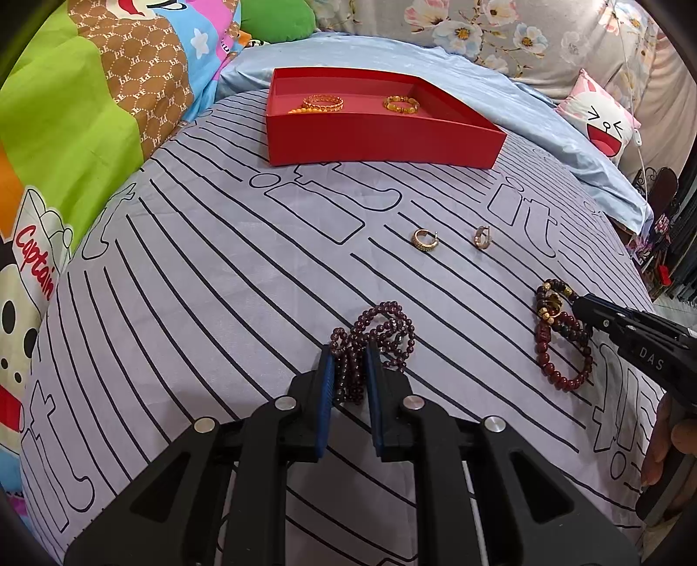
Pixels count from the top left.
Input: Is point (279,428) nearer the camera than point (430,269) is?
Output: Yes.
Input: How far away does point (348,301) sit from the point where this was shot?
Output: 146 mm.
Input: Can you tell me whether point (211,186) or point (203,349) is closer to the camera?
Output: Point (203,349).
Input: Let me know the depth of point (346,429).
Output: 108 mm.
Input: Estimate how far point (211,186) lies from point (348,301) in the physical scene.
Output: 150 mm.
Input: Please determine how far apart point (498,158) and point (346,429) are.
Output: 350 mm.
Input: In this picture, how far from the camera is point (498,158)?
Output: 284 mm.
